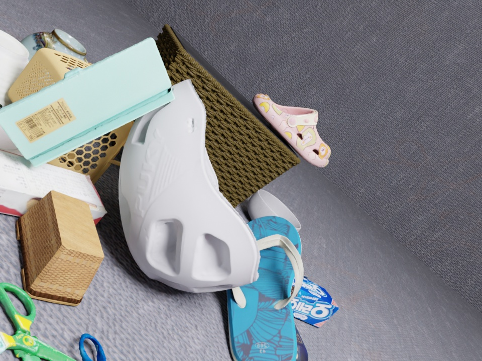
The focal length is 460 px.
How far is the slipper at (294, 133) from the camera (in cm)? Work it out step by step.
Edge pixels: (258, 93), (326, 165)
Real span parallel to the image plane ≈ 19.1 cm
Span in the image = √((326 - 258)² + (165 - 93)²) = 99 px
Depth = focal length · real span / span in the image = 460 · 19.1 / 99 = 88.7 cm
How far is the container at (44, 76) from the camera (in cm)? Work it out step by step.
Edge pixels: (32, 56), (109, 166)
Real span parallel to the image plane ≈ 20.2 cm
Span in the image = √((109 - 32)² + (166 - 56)²) = 134 px
Depth = focal length · real span / span in the image = 460 · 20.2 / 134 = 69.3 cm
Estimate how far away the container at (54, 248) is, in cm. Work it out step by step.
Edge pixels: (59, 192), (59, 304)
Real span parallel to the image plane ≈ 11.7 cm
Span in the image = 304 - 192 = 112 px
Depth = focal length · real span / span in the image = 460 · 11.7 / 112 = 48.1 cm
